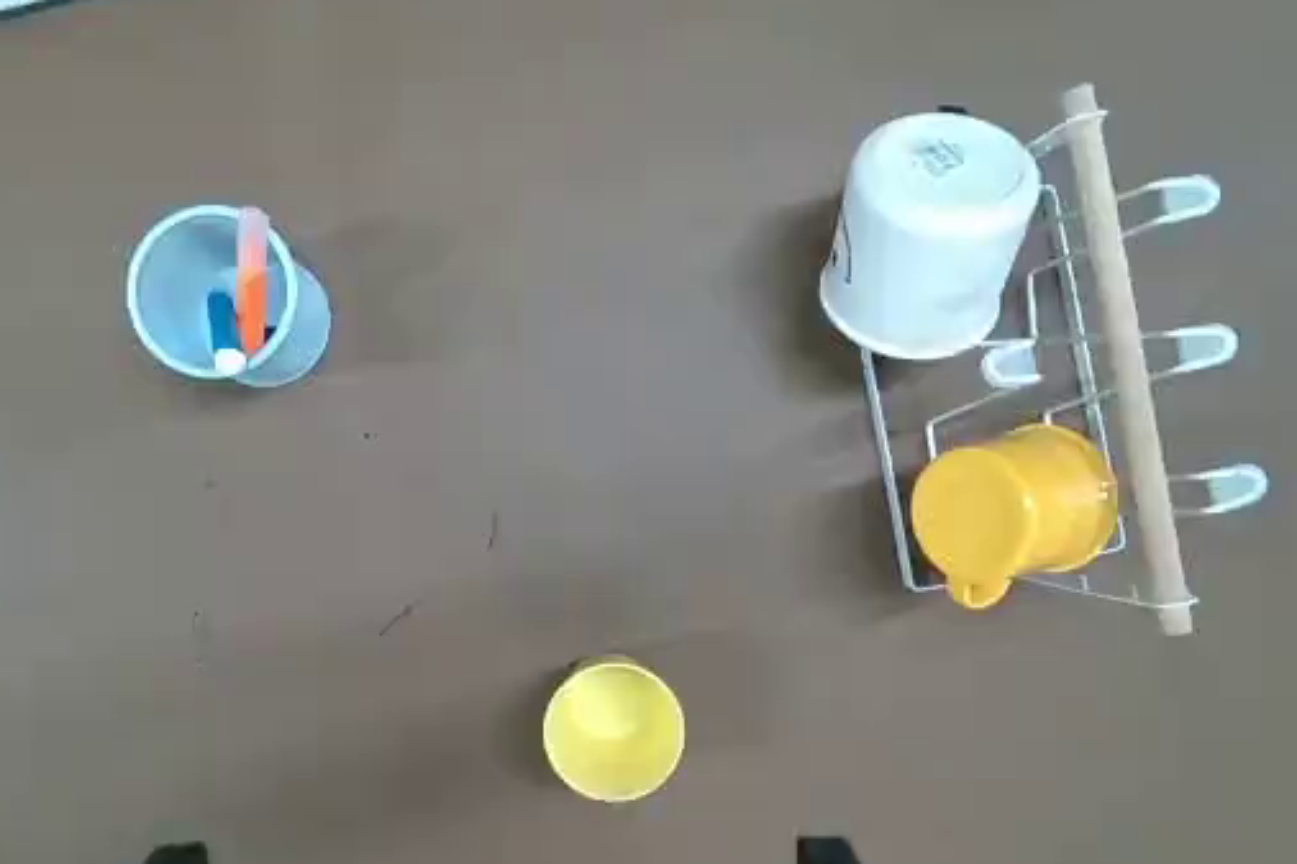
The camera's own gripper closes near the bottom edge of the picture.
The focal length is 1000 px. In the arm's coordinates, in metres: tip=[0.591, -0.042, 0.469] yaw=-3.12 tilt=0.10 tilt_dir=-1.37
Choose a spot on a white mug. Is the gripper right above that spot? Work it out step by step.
White mug: at (941, 191)
Going straight down, the gripper lands at: (570, 572)
Offset right in the image: about 0.174 m
Offset up in the image: about 0.188 m
Image right, in the arm's axes = (cos(yaw), sin(yaw)) = (cos(-3.12), sin(-3.12)) = (-1.000, -0.022)
Image up, in the arm's axes = (-sin(yaw), cos(yaw)) = (0.022, -1.000)
Move = offset right * image right + offset up * image up = 0.174 * (-1.000, -0.022) + 0.188 * (0.022, -1.000) = (-0.170, -0.192) m
Goal = tip + move = (0.591, -0.042) + (-0.170, -0.192) = (0.421, -0.234) m
Length of the move = sqrt((-0.170)^2 + (-0.192)^2) = 0.256 m
Lined up (within 0.02 m)? 0.256 >= 0.02, so no
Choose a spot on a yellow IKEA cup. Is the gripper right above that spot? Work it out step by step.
Yellow IKEA cup: at (611, 729)
Going straight down, the gripper lands at: (570, 572)
Offset right in the image: about 0.024 m
Offset up in the image: about -0.089 m
Image right, in the arm's axes = (cos(yaw), sin(yaw)) = (cos(-3.12), sin(-3.12)) = (-1.000, -0.022)
Image up, in the arm's axes = (-sin(yaw), cos(yaw)) = (0.022, -1.000)
Move = offset right * image right + offset up * image up = 0.024 * (-1.000, -0.022) + (-0.089) * (0.022, -1.000) = (-0.026, 0.088) m
Goal = tip + move = (0.591, -0.042) + (-0.026, 0.088) = (0.565, 0.046) m
Length of the move = sqrt((-0.026)^2 + 0.088^2) = 0.092 m
Lined up (within 0.02 m)? 0.092 >= 0.02, so no
